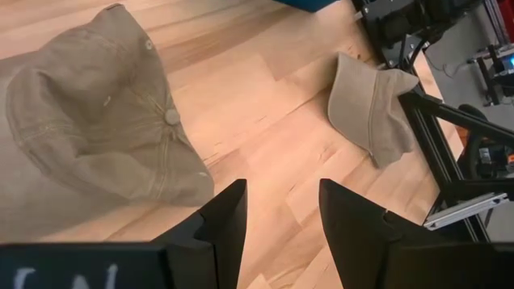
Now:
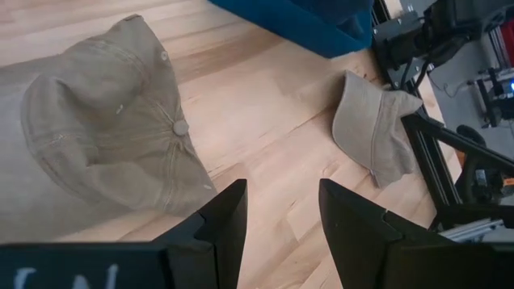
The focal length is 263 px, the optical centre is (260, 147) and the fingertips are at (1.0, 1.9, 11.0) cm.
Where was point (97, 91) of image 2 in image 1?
[82, 82]
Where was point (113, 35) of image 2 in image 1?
[95, 25]
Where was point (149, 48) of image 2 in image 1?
[133, 37]
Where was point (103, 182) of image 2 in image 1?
[94, 173]
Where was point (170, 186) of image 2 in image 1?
[164, 175]
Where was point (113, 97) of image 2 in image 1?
[99, 87]
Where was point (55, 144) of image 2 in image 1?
[41, 136]
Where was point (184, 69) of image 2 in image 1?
[172, 58]
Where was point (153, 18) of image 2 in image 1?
[137, 8]
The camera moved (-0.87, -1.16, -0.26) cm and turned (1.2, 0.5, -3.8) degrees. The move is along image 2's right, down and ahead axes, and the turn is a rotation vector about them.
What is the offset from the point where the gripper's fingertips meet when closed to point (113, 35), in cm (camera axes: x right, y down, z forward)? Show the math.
In image 1: (95, 25)
Lens distortion: small
With the camera's turn undone = (95, 25) rotated by (-1.2, -0.5, 3.8) degrees = (102, 20)
Disparity in y = 20 - 35 = -15 px
Pixels from centre = 20 - 147 = -127 px
Depth = (focal length * move down - pixels from centre * move ahead) / disparity = (263 * (-1.16) - (-127) * (-0.26)) / (-15) = (-305.08 - 33.02) / (-15) = -338.1 / (-15) = 22.5 cm
Right of the camera ~ -12.8 cm
Down from the camera ~ -9.7 cm
From the fingertips = (right, down, depth) - fingertips = (-12.8, -9.7, 22.5) - (1.0, 1.9, 11.0) = (-13.8, -11.6, 11.5) cm
Is that point where the fingertips would close? no
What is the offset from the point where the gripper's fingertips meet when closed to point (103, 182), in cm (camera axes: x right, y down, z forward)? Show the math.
In image 1: (94, 173)
Lens distortion: small
With the camera's turn undone = (94, 173) rotated by (-1.2, -0.5, 3.8) degrees = (89, 168)
Disparity in x = 89 - 103 = -14 px
Pixels from centre = 89 - 260 = -171 px
Depth = (focal length * move right - pixels from centre * move ahead) / disparity = (263 * (-0.87) - (-171) * (-0.26)) / (-14) = (-228.81 - 44.46) / (-14) = -273.27 / (-14) = 19.5 cm
Right of the camera = (x - centre x) * depth / focal length = (103 - 260) * 19.5 / 263 = -11.6 cm
Down from the camera = (y - centre y) * depth / focal length = (182 - 147) * 19.5 / 263 = 2.6 cm
From the fingertips = (right, down, depth) - fingertips = (-11.6, 2.6, 19.5) - (1.0, 1.9, 11.0) = (-12.6, 0.7, 8.5) cm
Is that point where the fingertips would close? no
